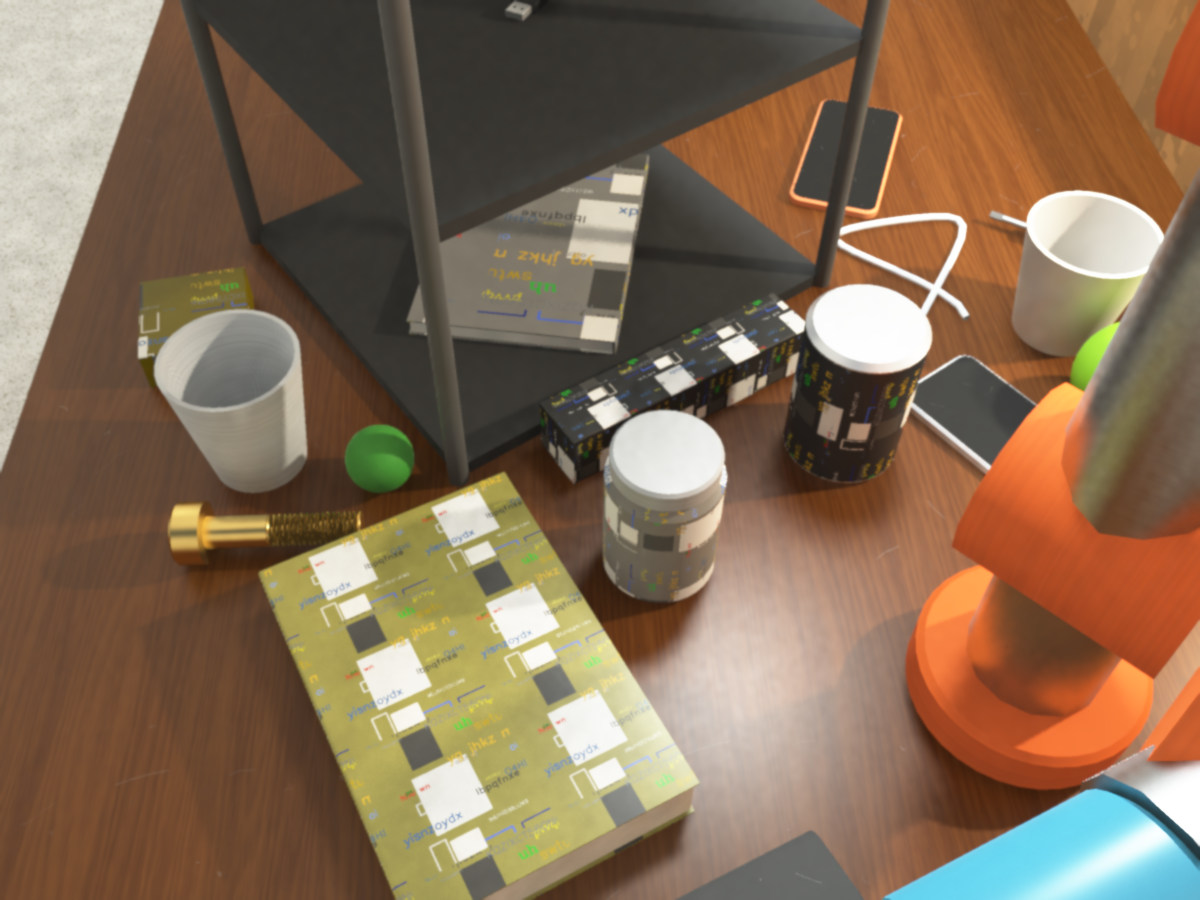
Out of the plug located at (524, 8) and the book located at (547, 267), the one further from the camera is the book.
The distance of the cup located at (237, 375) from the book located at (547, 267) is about 23.4 cm.
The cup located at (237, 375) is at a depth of 74.2 cm.
